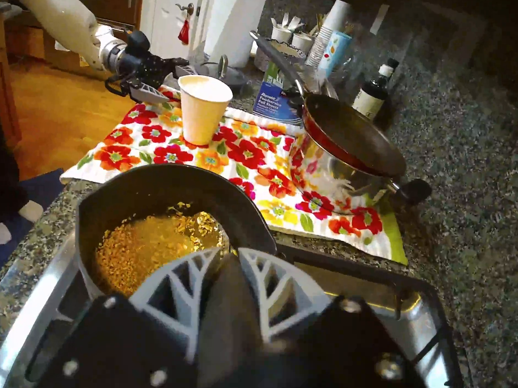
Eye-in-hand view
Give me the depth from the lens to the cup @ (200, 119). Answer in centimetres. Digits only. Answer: 45.8
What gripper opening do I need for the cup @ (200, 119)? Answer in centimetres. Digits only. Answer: 7.8
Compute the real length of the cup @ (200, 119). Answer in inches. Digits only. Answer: 4.7
